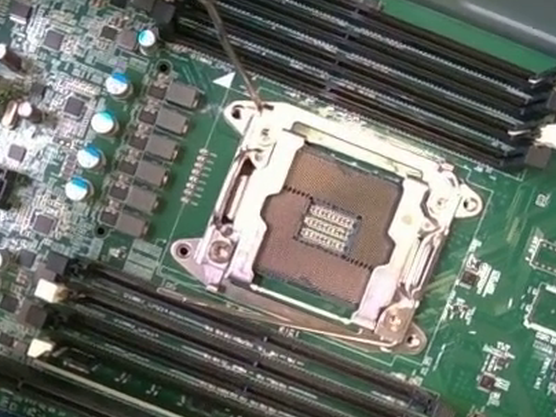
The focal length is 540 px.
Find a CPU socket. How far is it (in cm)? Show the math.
Pixel: (335, 216)
Opposite edges: (223, 188), (433, 272)
Span in pixels = √((433 - 223)² + (272 - 188)²) = 226 px
True span ≈ 8.4 cm
Distance from the camera = focal length · true span / span in pixels = 540 · 8.4 / 226 = 20.1 cm
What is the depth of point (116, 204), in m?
0.207
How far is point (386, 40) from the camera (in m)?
0.202
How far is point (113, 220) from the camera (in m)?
0.207
